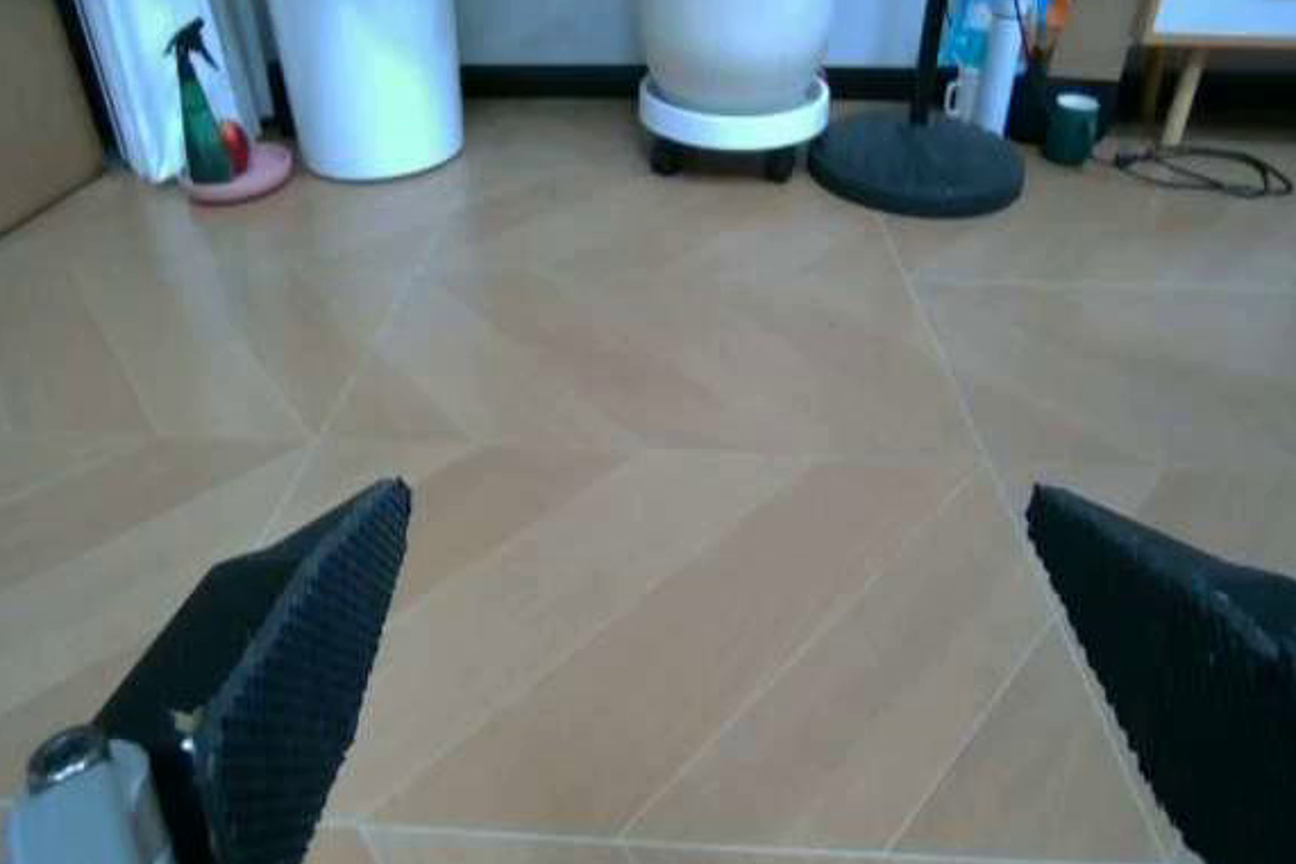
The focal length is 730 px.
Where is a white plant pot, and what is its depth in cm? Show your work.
Position in the image: (734, 10)
Edge pixels: (641, 27), (829, 27)
Span in the image = 829 - 641 = 188 px
Real span ≈ 36.3 cm
Distance from the camera = focal length * real span / span in the image = 730 * 36.3 / 188 = 141.0 cm
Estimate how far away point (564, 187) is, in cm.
149.7
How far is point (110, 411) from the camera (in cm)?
95.8
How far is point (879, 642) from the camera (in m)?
0.697
